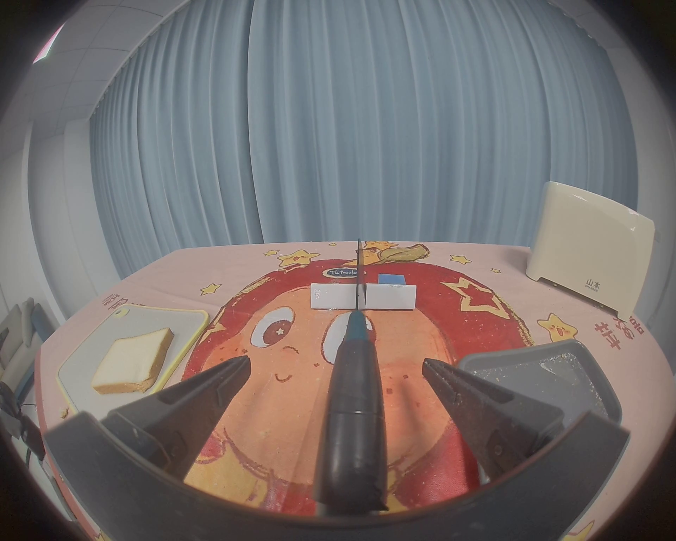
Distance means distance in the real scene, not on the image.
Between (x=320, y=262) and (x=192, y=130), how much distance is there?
129.7cm

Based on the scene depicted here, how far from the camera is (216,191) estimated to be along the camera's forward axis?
3.025ft

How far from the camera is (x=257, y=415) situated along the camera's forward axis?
0.325 ft

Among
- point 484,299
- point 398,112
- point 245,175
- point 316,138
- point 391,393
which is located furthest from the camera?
point 245,175

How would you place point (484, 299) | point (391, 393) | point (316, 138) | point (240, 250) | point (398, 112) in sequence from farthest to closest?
point (316, 138) > point (398, 112) > point (240, 250) > point (484, 299) > point (391, 393)

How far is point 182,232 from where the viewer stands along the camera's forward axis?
1.124m

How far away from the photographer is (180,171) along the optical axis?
91.0 centimetres

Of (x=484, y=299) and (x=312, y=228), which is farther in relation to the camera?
(x=312, y=228)

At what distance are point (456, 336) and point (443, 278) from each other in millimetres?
116

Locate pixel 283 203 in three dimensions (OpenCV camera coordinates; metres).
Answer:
(-0.282, -0.354, 0.915)

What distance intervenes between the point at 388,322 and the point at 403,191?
2.542 ft

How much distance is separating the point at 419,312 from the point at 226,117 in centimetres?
122.6

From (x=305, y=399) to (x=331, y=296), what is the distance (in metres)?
0.110

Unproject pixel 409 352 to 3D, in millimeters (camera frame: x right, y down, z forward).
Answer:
(61, 70, 141)

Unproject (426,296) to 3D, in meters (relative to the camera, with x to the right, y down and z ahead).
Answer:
(0.110, 0.032, 0.211)

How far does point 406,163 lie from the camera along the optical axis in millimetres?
719

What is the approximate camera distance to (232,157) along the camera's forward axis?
0.806 metres

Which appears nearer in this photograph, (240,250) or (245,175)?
(240,250)

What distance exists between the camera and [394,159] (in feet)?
2.364

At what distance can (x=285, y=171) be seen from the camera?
2.734ft

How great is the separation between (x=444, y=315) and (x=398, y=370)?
8.9 cm

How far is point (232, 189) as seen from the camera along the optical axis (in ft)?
2.933

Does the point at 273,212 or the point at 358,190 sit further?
the point at 273,212
